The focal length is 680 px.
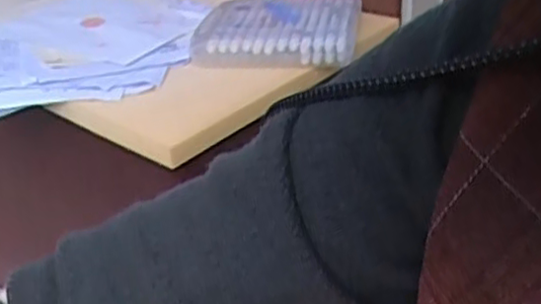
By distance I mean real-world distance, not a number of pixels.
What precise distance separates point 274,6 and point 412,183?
26.53 inches

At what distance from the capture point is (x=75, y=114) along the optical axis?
0.72 metres

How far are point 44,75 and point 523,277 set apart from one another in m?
0.66

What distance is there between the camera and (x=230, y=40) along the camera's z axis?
0.79 m

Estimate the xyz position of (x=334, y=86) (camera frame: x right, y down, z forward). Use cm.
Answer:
(2.3, -2.4, 24.8)

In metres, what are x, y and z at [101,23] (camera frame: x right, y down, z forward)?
(-0.219, -0.167, 0.876)

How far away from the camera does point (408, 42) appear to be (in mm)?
244

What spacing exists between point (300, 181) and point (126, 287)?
85mm

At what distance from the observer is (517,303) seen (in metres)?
0.21

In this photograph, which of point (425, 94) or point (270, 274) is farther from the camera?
point (270, 274)

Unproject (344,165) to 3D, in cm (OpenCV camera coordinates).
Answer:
(2.6, 0.5, 24.1)

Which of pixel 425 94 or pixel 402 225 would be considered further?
pixel 402 225

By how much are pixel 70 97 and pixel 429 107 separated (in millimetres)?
576

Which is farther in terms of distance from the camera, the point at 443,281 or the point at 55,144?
the point at 55,144

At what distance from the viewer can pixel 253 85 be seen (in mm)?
705

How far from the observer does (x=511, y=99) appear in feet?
0.68

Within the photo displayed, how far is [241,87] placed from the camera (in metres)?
0.70

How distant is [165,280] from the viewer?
0.866ft

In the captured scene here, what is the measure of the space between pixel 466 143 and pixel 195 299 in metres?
0.12

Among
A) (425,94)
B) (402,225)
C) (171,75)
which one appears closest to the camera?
(425,94)

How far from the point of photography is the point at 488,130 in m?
0.21

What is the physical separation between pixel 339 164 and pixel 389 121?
25 mm

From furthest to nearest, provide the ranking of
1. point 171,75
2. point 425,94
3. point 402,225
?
point 171,75 > point 402,225 > point 425,94
